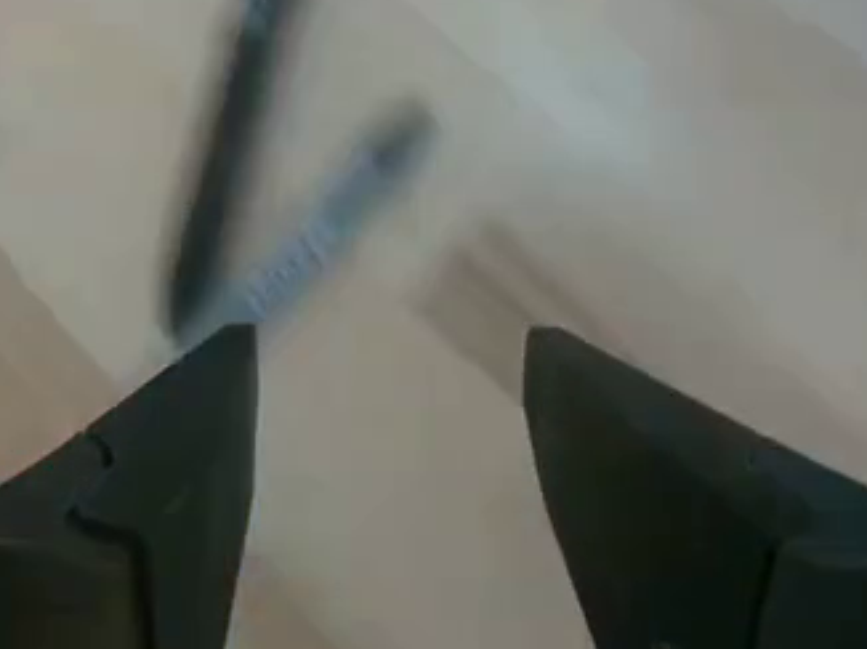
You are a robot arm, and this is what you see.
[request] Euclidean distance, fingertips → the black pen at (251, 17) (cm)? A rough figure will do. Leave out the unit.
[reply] 9
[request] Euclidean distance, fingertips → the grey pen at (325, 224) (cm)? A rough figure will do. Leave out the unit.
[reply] 6
